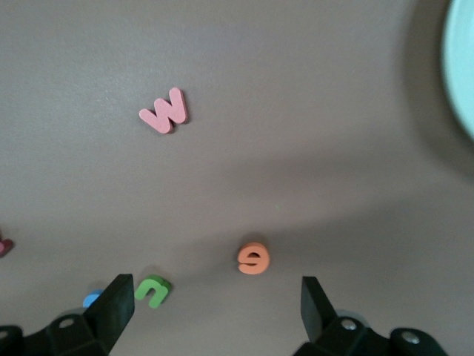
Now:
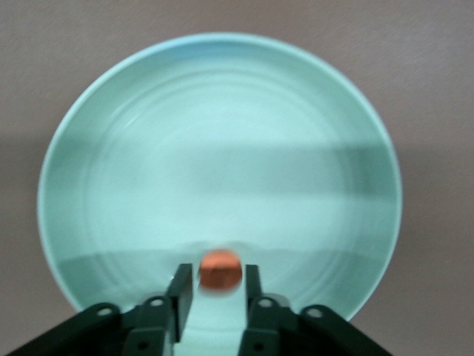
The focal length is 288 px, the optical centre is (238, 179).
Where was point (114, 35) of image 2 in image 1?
out of view
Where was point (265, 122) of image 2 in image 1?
out of view
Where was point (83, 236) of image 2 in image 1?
[459, 82]
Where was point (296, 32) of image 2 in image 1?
out of view
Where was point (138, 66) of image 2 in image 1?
out of view
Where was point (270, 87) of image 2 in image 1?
out of view
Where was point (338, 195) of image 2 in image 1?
out of view
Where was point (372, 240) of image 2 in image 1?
out of view
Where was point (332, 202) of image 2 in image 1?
out of view
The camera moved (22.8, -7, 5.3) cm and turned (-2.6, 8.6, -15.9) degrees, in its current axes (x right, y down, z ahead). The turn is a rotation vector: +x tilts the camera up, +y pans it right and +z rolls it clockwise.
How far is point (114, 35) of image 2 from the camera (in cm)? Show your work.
In image 1: out of view, so can't triangulate
Estimated depth ≈ 15.3 cm
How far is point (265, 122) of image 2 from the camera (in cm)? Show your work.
In image 1: out of view, so can't triangulate
Estimated depth ≈ 16.5 cm
